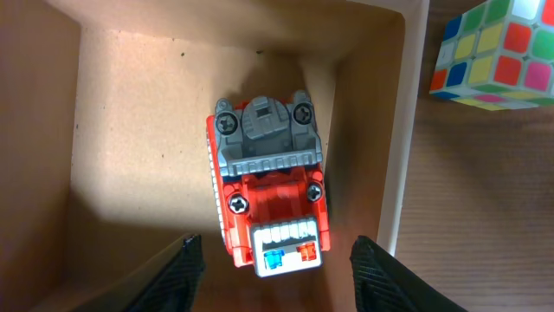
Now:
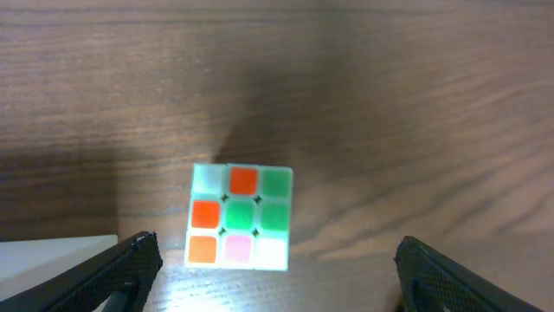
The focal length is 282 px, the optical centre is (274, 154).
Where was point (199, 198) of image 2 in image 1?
[512, 21]
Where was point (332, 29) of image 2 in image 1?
out of view
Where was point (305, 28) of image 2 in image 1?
out of view
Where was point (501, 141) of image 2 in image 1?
out of view
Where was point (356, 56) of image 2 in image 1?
out of view
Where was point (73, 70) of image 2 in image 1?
out of view
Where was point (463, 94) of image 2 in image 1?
out of view
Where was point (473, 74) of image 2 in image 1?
out of view
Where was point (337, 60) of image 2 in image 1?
out of view
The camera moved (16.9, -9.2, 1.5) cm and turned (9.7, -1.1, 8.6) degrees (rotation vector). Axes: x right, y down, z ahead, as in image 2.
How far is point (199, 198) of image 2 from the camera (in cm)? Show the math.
Same point in image 1: (512, 21)
Lens distortion: small
Corrected for the turn = (512, 21) rotated by (-9.7, 1.1, -8.6) degrees = (486, 42)
Shift in x = 486 - 199 = 287 px
Pixels from centre = 486 - 274 = 212 px
Depth = (focal length * move right - pixels from centre * move ahead) / shift = (282 * 16.9 - 212 * 1.5) / 287 = (4765.8 - 318) / 287 = 4447.8 / 287 = 15.5 cm
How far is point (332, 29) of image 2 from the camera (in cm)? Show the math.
Same point in image 1: out of view, so can't triangulate
Depth ~ 23.1 cm
